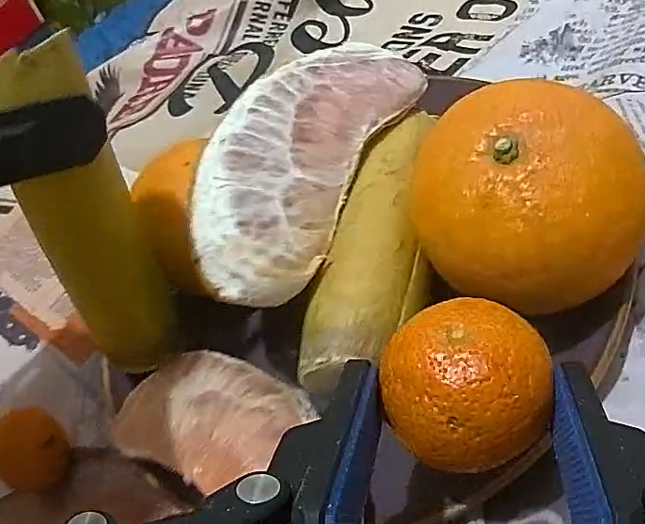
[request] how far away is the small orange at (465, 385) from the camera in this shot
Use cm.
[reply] approx. 10.4 cm
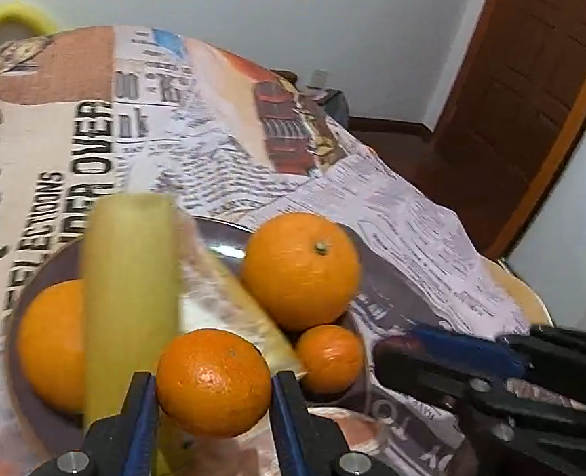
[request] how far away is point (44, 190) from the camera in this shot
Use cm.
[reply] approx. 31.5 cm
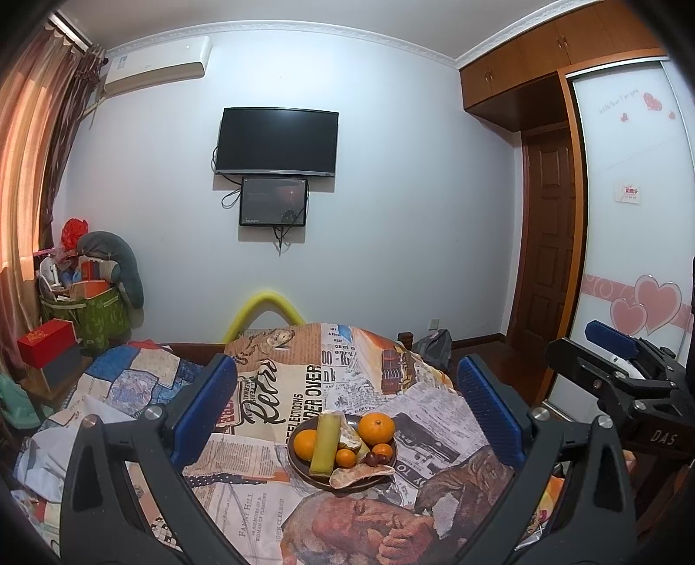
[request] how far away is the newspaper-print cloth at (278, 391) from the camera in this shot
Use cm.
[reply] approx. 63.3 cm
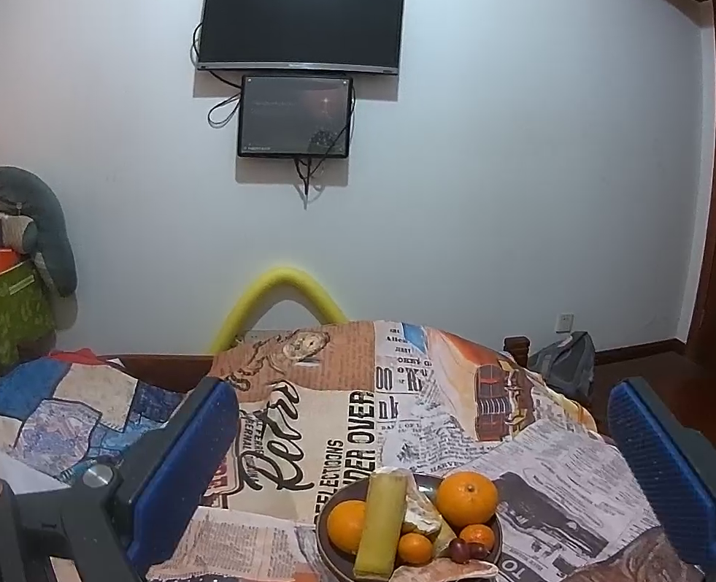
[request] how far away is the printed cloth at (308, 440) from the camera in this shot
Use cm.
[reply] approx. 66.2 cm
